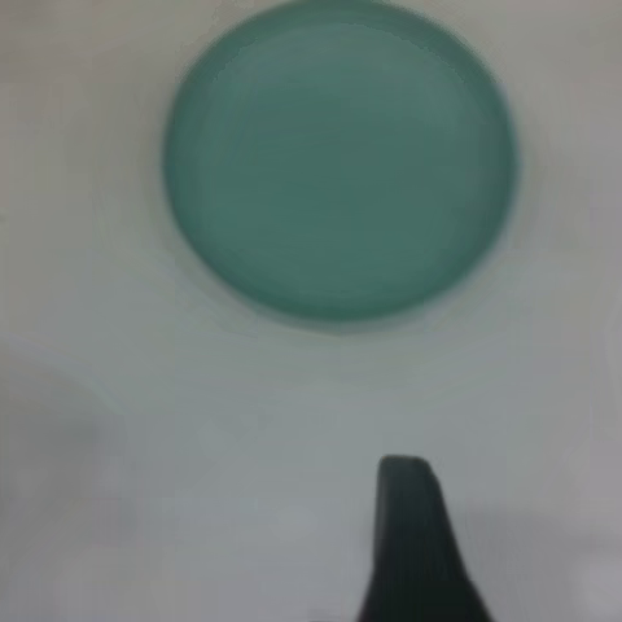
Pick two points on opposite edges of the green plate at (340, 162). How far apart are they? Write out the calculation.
Real size ≈ 20.6 cm
Edge pixels: (165, 160), (516, 160)
Apparent size = 516 − 165 = 351 px
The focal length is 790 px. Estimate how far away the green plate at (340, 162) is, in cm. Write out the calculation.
Depth = focal length × real size / apparent size = 790 × 20.6 / 351 = 46.4 cm
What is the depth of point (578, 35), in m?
0.489
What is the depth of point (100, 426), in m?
0.440
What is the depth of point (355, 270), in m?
0.453
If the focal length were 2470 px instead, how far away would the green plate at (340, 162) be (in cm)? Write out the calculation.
Depth = focal length × real size / apparent size = 2470 × 20.6 / 351 = 145.0 cm
